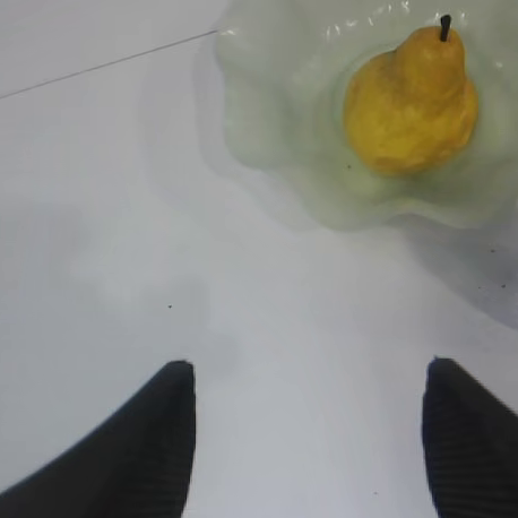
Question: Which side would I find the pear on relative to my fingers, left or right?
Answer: right

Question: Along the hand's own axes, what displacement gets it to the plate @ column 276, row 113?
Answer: 1.7 cm left, 3.0 cm up and 25.5 cm forward

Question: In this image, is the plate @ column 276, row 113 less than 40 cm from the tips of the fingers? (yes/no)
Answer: yes

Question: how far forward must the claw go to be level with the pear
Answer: 19.2 cm

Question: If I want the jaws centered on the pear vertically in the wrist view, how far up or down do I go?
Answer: 4.3 cm up

